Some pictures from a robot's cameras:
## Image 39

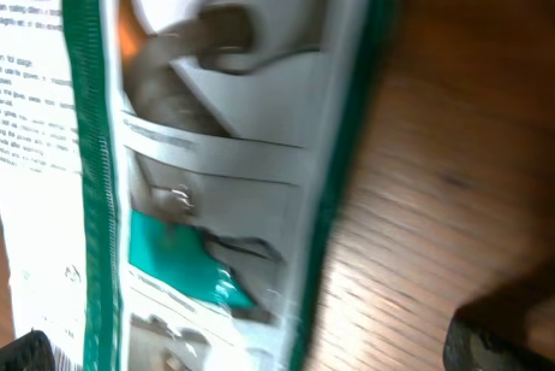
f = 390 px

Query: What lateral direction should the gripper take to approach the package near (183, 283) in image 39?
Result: Left.
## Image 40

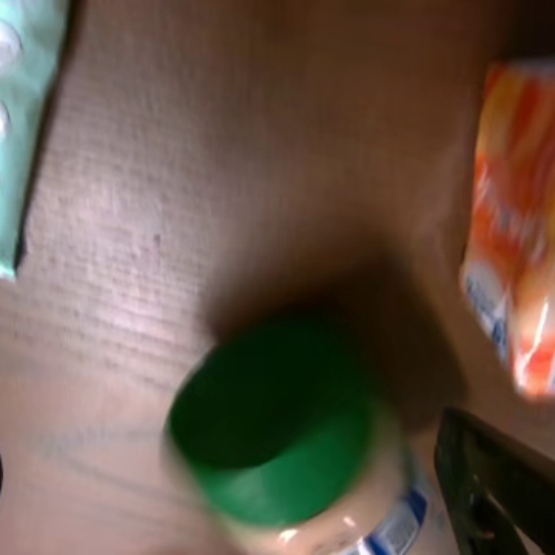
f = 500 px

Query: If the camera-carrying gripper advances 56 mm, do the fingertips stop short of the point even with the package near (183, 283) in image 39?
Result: No.
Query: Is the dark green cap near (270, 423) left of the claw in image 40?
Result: No.
